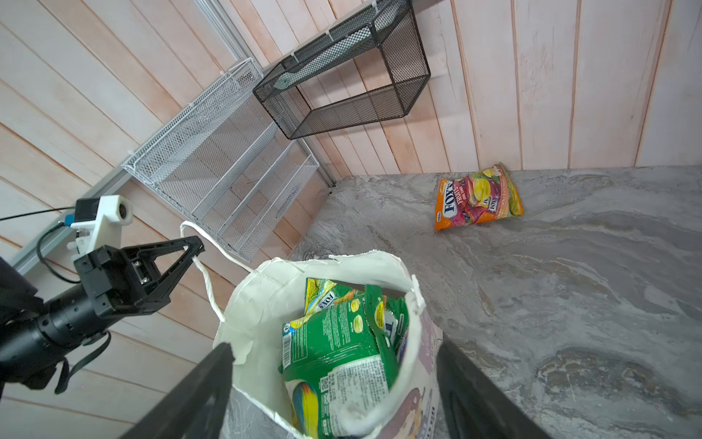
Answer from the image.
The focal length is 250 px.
Assess if pixel (567, 421) is at a larger distance from the camera than pixel (177, 321). Return JSON.
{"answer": false}
Find the real distance, not the image one, between pixel (154, 244) and pixel (177, 321). Give it in mm. Return JSON.
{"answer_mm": 428}
Along the viewing direction, how far away is pixel (154, 244)? Give it in mm. Return JSON.
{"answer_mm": 295}
Pixel (600, 34) vs pixel (186, 164): is the first one farther from the camera? Return JSON.
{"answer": false}
Camera-to-pixel (45, 412) range? Give it in mm. Return JSON.
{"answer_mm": 477}
